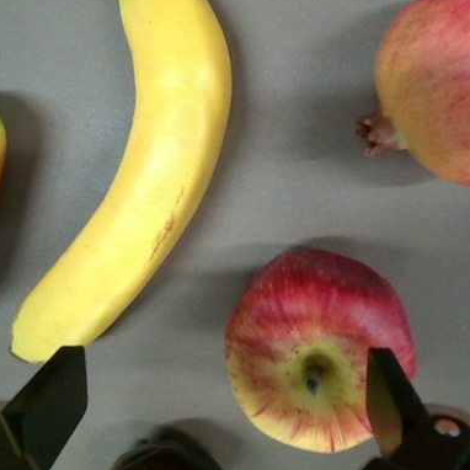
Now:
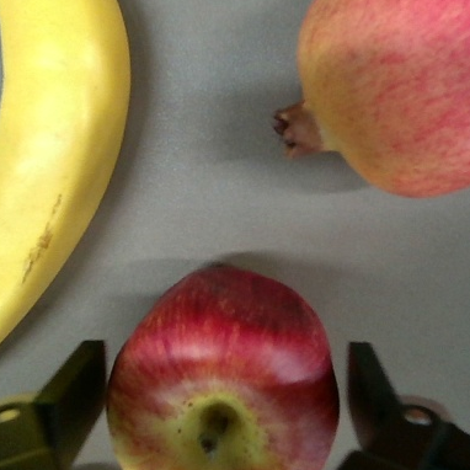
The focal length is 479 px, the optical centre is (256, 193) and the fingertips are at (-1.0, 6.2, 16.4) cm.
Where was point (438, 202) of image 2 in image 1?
out of view
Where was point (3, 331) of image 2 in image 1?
[127, 301]
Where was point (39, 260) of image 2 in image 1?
[164, 241]
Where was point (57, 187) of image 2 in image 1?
[181, 181]
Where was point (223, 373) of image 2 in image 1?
[325, 325]
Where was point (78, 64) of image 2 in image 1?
[198, 83]
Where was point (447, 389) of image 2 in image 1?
out of view
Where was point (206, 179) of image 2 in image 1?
[290, 175]
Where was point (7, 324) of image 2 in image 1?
[132, 295]
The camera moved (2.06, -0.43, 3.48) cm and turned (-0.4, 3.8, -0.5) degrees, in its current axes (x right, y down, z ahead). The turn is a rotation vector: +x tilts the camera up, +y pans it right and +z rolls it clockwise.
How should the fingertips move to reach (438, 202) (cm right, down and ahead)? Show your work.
In image 1: out of view, so can't triangulate
Depth by eye ~ 17.9 cm
Right of the camera = (x - centre x) * depth / focal length = (438 - 256) * 17.9 / 479 = 6.8 cm
Down from the camera = (y - centre y) * depth / focal length = (202 - 193) * 17.9 / 479 = 0.3 cm
Offset = (right, down, depth) - fingertips = (6.8, 0.3, 17.9) - (-1.0, 6.2, 16.4) = (7.8, -5.9, 1.5) cm
Between the fingers? no
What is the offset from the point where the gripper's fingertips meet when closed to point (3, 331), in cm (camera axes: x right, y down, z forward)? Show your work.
In image 1: (127, 301)
Lens distortion: small
Without the rotation = (127, 301) rotated by (0.4, -3.8, 0.5) degrees = (92, 298)
Shift in x = 92 - 3 = 89 px
Pixels from centre = 92 - 256 = -164 px
Depth = (focal length * move right - pixels from centre * move ahead) / shift = (479 * 2.06 - (-164) * 3.48) / 89 = (986.74 - (-570.72)) / 89 = 1557.46 / 89 = 17.5 cm
Right of the camera ~ -9.4 cm
Down from the camera ~ 5.1 cm
Offset = (right, down, depth) - fingertips = (-9.4, 5.1, 17.5) - (-1.0, 6.2, 16.4) = (-8.4, -1.1, 1.1) cm
Between the fingers? no
